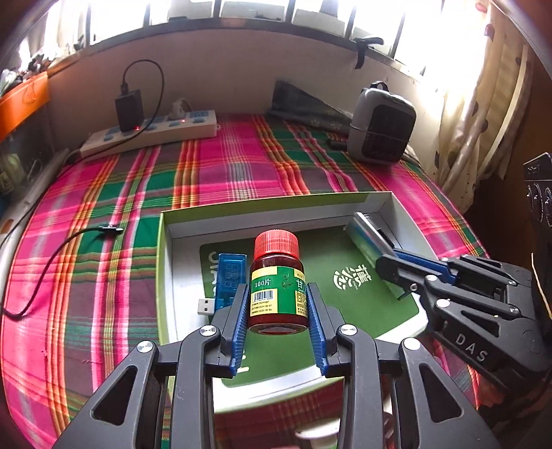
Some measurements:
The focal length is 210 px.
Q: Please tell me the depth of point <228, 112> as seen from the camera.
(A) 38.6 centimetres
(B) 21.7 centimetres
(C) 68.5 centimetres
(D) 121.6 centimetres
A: A
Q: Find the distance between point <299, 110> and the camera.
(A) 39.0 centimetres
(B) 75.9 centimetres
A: A
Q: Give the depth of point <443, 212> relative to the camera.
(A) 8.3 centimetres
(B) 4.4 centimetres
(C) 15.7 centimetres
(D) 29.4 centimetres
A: D
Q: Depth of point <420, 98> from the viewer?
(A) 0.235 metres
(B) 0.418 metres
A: B
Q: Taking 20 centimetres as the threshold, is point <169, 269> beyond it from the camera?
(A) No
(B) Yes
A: A
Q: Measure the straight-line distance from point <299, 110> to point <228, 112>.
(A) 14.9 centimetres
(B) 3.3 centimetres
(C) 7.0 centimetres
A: A
